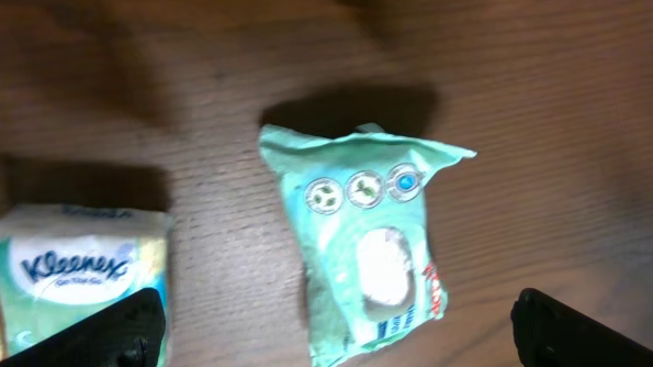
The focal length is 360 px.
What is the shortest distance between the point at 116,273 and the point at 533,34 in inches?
7.60

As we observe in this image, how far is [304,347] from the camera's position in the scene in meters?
0.196

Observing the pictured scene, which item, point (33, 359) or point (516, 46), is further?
point (516, 46)

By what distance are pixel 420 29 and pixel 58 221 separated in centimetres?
15.1

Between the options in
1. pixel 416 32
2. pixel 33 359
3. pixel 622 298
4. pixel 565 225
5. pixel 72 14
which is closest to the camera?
pixel 33 359

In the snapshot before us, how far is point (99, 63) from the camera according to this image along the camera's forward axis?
0.123 metres

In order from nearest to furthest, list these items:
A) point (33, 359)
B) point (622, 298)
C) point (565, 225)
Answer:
1. point (33, 359)
2. point (565, 225)
3. point (622, 298)

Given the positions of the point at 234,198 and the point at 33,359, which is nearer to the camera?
the point at 33,359

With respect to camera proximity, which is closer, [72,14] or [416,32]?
[72,14]

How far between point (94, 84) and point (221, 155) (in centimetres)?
4.9

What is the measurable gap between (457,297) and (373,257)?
104mm

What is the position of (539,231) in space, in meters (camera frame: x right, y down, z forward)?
(0.126, 0.028, 0.206)

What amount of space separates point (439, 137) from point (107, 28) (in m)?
0.138

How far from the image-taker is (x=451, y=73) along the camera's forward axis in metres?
0.155

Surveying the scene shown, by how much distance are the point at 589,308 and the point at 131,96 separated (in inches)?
12.20

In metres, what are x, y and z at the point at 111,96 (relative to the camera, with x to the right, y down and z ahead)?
(-0.076, -0.031, 0.128)

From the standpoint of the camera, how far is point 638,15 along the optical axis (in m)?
0.166

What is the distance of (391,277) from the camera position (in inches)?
5.47

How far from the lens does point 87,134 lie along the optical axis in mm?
130

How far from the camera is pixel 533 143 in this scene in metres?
0.180

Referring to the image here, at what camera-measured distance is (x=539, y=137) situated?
0.180 m

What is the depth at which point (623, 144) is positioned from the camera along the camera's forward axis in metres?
0.196

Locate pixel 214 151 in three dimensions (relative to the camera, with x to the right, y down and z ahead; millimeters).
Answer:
(-45, -13, 144)
